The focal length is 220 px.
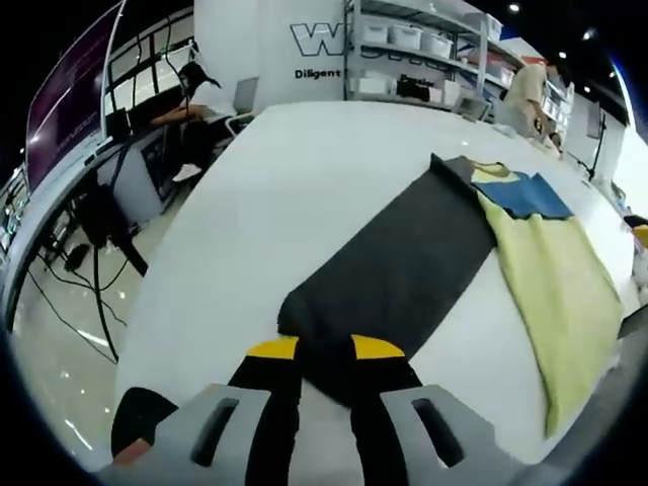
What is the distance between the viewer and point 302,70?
6.077 ft

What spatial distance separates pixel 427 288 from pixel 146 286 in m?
0.257

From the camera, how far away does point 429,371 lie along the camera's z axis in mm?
107

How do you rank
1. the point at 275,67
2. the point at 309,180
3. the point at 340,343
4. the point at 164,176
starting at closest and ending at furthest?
1. the point at 340,343
2. the point at 309,180
3. the point at 164,176
4. the point at 275,67

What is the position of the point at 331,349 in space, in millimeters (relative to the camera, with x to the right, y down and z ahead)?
(2, 64, 118)

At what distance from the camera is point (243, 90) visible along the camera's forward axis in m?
1.518

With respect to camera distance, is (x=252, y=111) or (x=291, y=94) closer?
(x=252, y=111)

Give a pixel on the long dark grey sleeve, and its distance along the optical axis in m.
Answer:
(397, 268), 0.165 m

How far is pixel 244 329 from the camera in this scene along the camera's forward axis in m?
0.132

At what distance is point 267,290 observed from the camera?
6.12 inches

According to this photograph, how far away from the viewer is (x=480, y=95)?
156.8 cm

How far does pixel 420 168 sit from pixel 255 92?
182.7 cm

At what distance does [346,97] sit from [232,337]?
262.5 cm

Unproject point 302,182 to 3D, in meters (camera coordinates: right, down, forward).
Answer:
(-0.034, -0.077, 0.267)

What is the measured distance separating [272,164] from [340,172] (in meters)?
0.111

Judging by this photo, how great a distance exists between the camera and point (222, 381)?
4.08 inches

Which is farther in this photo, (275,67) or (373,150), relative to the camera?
(275,67)

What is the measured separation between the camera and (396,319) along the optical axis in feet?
0.438
